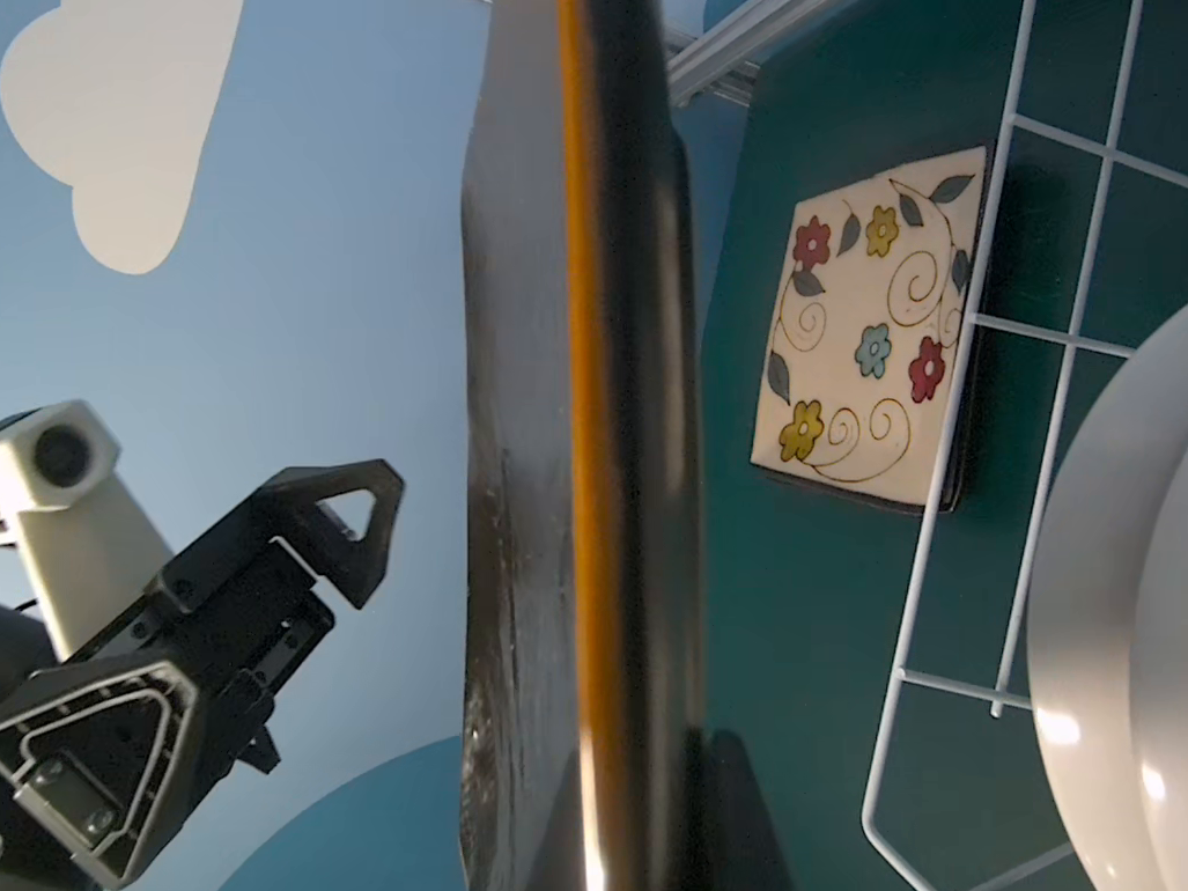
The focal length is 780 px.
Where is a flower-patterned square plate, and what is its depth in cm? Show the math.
Position in the image: (869, 309)
Opposite edges: (846, 491), (888, 169)
Span in the image = sqrt((888 - 846)^2 + (491 - 169)^2) = 325 px
Real span: about 21.0 cm
Distance from the camera = focal length * real span / span in the image = 780 * 21.0 / 325 = 50.4 cm
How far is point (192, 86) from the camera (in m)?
0.71
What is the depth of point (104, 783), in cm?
26.9
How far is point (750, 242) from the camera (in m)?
0.78
